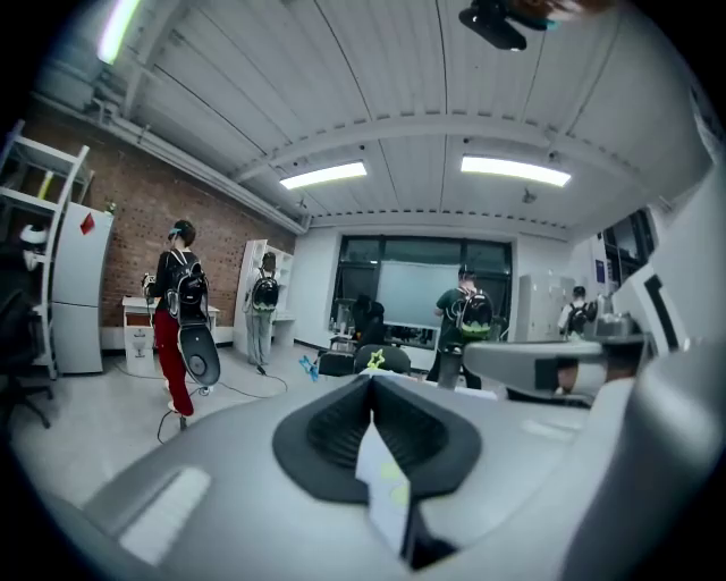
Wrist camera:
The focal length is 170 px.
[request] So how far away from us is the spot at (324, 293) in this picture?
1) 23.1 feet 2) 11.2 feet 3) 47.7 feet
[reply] 2) 11.2 feet
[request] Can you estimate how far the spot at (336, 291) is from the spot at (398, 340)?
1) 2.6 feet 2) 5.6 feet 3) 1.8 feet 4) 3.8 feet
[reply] 2) 5.6 feet
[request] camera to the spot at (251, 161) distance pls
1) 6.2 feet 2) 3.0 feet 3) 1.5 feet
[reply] 1) 6.2 feet
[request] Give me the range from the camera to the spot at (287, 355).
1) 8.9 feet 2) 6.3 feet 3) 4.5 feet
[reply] 1) 8.9 feet
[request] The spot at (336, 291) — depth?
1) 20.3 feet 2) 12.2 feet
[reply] 2) 12.2 feet
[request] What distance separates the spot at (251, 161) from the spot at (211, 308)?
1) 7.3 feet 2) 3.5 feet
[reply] 1) 7.3 feet
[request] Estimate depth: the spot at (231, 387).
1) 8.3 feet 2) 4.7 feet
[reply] 2) 4.7 feet
